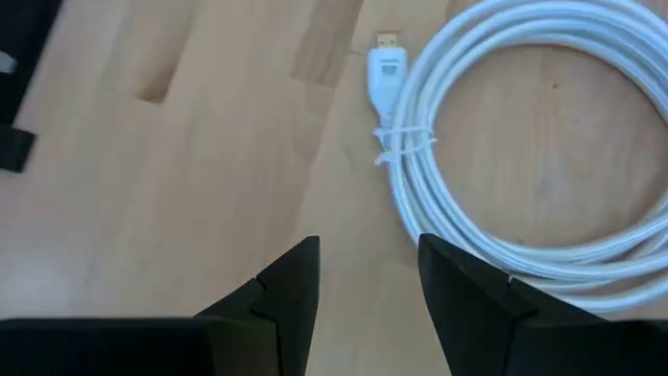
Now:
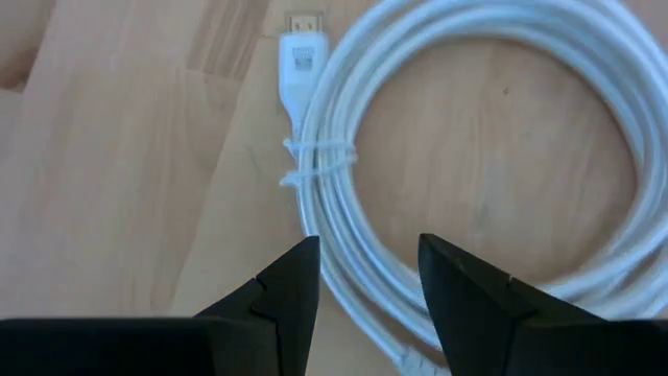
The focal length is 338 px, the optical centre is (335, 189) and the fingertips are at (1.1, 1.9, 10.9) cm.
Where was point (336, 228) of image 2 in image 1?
[423, 199]
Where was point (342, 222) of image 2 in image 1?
[428, 194]
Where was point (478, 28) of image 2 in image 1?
[530, 37]
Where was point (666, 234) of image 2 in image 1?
out of view
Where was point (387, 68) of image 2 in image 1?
[457, 70]
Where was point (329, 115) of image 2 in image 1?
[413, 107]
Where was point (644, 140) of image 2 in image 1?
out of view
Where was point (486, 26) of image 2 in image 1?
[537, 35]
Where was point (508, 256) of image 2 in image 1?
[567, 221]
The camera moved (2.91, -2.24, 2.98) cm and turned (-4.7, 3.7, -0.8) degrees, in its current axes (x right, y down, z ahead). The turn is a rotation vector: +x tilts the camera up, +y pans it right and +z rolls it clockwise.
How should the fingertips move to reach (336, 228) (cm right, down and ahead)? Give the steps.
Match in image 1: (423, 199)
Lens distortion: small
Corrected for the turn = (423, 199) rotated by (4.7, -3.7, 0.8) degrees = (400, 172)
Parallax in x = 400 - 336 = 64 px
Pixels from centre = 400 - 335 = 65 px
Depth = (focal length × move right - pixels from centre × move ahead) / parallax = (338 × 2.91 - 65 × 2.98) / 64 = (983.58 - 193.7) / 64 = 789.88 / 64 = 12.3 cm
Right of the camera = (x - centre x) × depth / focal length = (336 - 335) × 12.3 / 338 = 0.0 cm
Down from the camera = (y - centre y) × depth / focal length = (228 - 189) × 12.3 / 338 = 1.4 cm
From the fingertips = (right, down, depth) - fingertips = (0.0, 1.4, 12.3) - (1.1, 1.9, 10.9) = (-1.1, -0.5, 1.4) cm
If I closed now, would that point be between the fingertips? maybe
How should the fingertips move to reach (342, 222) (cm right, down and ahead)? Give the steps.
Match in image 1: (428, 194)
Lens distortion: small
Corrected for the turn = (428, 194) rotated by (4.7, -3.7, 0.8) degrees = (405, 167)
Parallax in x = 405 - 342 = 63 px
Pixels from centre = 405 - 335 = 70 px
Depth = (focal length × move right - pixels from centre × move ahead) / parallax = (338 × 2.91 - 70 × 2.98) / 63 = (983.58 - 208.6) / 63 = 774.98 / 63 = 12.3 cm
Right of the camera = (x - centre x) × depth / focal length = (342 - 335) × 12.3 / 338 = 0.3 cm
Down from the camera = (y - centre y) × depth / focal length = (222 - 189) × 12.3 / 338 = 1.2 cm
From the fingertips = (right, down, depth) - fingertips = (0.3, 1.2, 12.3) - (1.1, 1.9, 10.9) = (-0.8, -0.7, 1.4) cm
If I closed now, would that point be between the fingertips? no
